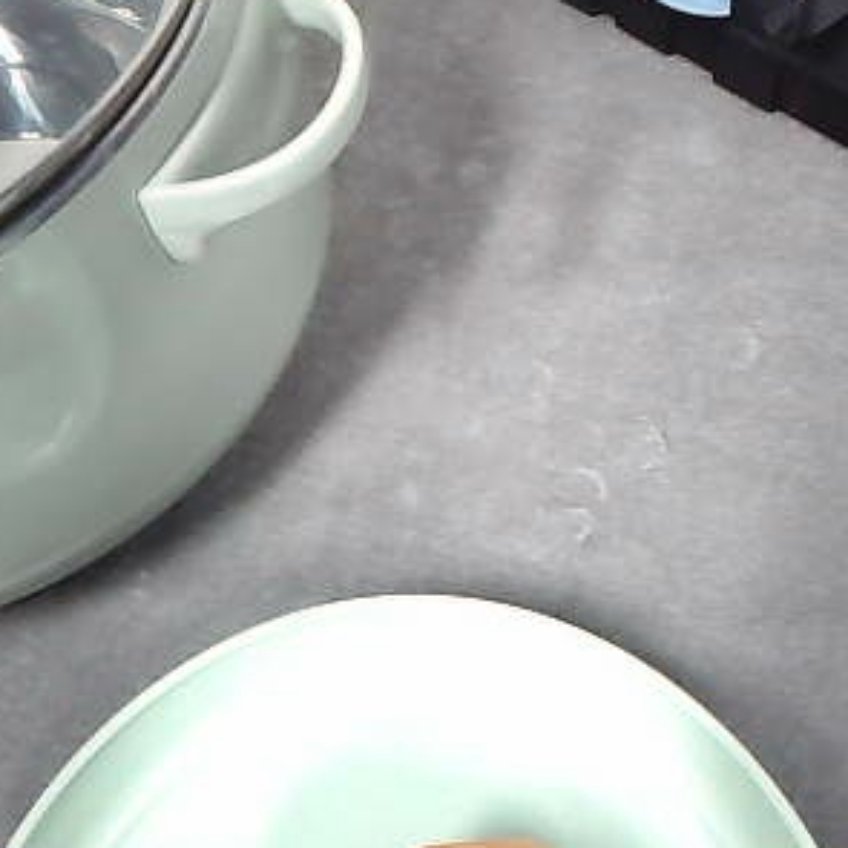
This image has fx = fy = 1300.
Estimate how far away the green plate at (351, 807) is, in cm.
29.3
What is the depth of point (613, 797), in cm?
30.9
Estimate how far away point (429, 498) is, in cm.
36.5
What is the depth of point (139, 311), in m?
0.295
